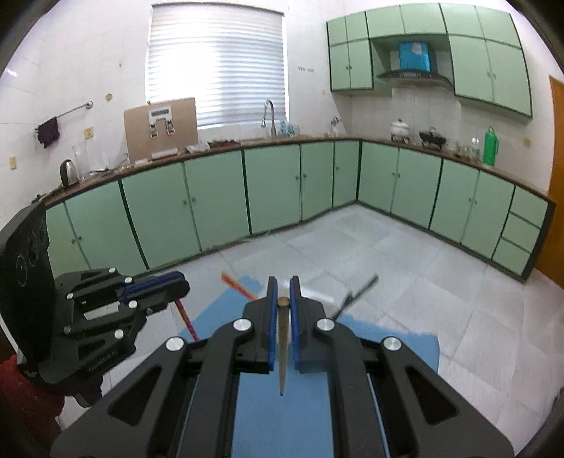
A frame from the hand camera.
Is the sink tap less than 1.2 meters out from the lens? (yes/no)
no
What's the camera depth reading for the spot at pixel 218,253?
1.60 meters
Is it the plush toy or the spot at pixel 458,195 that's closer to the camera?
not visible
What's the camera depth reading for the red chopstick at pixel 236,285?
0.33 meters
